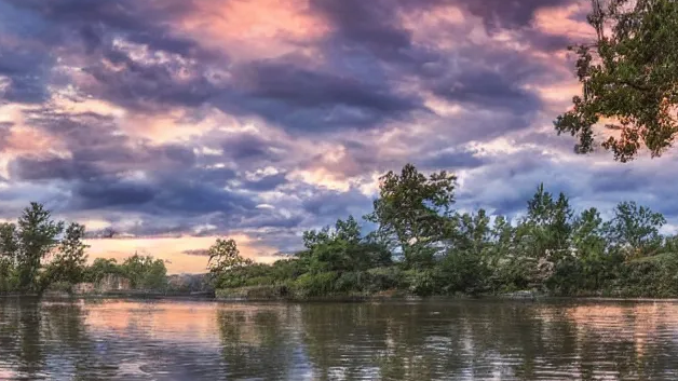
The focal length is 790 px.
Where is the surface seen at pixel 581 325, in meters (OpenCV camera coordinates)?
(9.91, 5.52, 31.46)

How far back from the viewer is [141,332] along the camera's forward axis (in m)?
29.2

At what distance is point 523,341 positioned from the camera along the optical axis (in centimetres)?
2388

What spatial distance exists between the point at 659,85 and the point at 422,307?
39.8m

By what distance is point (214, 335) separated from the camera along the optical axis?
90.5ft

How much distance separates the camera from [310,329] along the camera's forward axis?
2986 cm

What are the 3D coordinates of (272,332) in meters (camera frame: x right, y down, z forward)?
(-2.31, 5.02, 28.04)

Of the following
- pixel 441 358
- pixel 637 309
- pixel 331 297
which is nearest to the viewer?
pixel 441 358

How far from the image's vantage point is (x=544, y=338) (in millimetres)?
24902

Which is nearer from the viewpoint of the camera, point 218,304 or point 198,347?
point 198,347

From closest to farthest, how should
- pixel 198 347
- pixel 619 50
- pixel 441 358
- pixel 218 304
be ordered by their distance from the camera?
pixel 619 50
pixel 441 358
pixel 198 347
pixel 218 304

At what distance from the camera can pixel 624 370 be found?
1610cm

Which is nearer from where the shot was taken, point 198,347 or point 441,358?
point 441,358

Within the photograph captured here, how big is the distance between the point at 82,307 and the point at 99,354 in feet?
119

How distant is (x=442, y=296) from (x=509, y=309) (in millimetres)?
26779

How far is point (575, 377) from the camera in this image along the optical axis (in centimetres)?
1520

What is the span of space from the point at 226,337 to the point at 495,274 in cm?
5529

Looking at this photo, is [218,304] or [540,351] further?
[218,304]

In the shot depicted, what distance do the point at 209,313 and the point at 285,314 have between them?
4779mm

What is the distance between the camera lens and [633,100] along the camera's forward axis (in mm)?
15988

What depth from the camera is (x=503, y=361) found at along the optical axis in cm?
1840

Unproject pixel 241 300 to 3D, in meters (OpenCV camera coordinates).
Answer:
(-8.61, 9.84, 71.52)

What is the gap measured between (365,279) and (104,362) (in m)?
59.8
